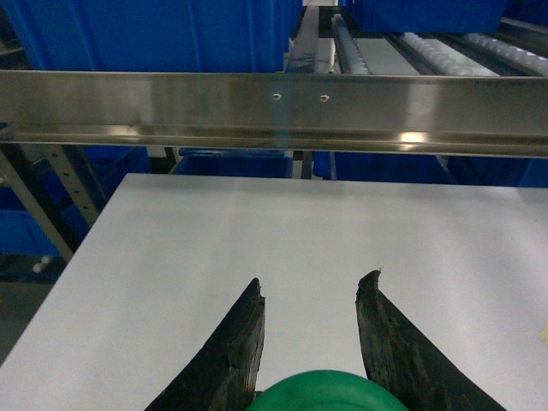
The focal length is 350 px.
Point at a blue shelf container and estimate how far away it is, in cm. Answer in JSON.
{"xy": [488, 16], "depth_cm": 75.4}
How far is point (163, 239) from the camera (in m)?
0.45
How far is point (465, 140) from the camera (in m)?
0.41
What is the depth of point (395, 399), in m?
0.07
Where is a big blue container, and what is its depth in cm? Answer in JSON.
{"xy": [225, 36], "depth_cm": 38.5}
